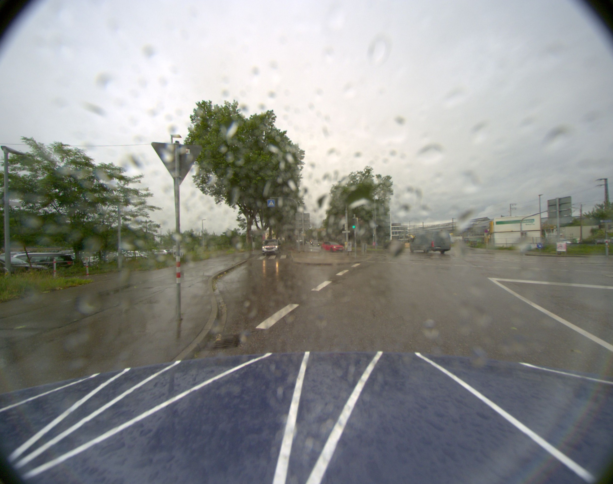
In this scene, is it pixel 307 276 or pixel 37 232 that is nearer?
pixel 307 276

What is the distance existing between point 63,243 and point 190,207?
43.7 feet

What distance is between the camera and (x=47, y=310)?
16.7ft

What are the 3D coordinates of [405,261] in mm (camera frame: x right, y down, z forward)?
(6705, 1158, 14737)

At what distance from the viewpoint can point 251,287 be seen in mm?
7847

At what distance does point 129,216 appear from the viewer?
44.5 feet

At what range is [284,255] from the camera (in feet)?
74.6

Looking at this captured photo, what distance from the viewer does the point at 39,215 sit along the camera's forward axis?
9.95m

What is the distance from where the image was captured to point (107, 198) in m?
12.6

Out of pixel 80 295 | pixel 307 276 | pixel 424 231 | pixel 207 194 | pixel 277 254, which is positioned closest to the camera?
pixel 80 295

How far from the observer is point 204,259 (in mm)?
18019

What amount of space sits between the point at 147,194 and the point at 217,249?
20162 mm

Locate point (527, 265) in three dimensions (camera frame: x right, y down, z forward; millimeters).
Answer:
(11957, 1173, 11691)

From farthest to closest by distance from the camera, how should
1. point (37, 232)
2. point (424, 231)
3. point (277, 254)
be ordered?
1. point (424, 231)
2. point (277, 254)
3. point (37, 232)

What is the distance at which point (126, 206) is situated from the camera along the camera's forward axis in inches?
527

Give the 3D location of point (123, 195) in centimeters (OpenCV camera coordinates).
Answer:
(-988, -264, 1156)

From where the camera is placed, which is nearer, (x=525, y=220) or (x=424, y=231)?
(x=424, y=231)

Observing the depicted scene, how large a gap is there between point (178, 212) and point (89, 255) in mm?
6420

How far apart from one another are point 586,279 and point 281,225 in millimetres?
74323

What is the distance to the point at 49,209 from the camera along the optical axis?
455 inches

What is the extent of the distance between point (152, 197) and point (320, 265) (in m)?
11.6

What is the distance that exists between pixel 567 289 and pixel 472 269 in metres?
4.39

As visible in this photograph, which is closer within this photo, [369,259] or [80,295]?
[80,295]
